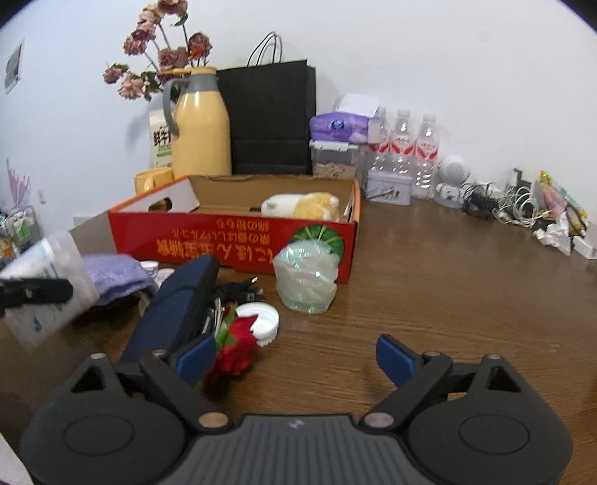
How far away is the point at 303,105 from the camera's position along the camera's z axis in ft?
1.94

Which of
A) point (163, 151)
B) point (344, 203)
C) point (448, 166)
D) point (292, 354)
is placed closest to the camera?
point (292, 354)

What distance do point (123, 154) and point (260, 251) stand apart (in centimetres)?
94.0

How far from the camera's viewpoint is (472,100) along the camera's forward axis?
567 millimetres

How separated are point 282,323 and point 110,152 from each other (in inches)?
42.98

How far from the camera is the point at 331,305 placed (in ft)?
0.86

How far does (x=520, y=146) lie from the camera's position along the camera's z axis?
0.57 metres

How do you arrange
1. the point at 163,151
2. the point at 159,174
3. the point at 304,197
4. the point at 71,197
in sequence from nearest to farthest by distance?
the point at 304,197 < the point at 159,174 < the point at 163,151 < the point at 71,197

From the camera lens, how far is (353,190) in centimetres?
42.6

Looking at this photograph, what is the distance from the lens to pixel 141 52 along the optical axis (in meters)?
0.56

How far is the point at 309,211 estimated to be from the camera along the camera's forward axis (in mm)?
363

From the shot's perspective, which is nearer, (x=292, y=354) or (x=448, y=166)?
(x=292, y=354)

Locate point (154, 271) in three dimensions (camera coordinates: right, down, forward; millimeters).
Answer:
(-169, 30, 299)

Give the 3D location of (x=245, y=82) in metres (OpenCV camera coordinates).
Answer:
(-0.129, -0.403, 0.613)

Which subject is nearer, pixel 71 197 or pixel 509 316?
pixel 509 316

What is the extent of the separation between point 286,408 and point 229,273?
18.3 cm

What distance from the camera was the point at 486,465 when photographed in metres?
0.03

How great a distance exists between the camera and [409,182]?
1.934ft

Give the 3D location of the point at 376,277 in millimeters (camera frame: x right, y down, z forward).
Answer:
(90, 39, 314)

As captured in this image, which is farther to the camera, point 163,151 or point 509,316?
point 163,151

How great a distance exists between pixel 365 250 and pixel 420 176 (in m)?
0.39

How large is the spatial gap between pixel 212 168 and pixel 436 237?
46.9 centimetres

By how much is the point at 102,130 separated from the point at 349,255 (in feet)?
3.75
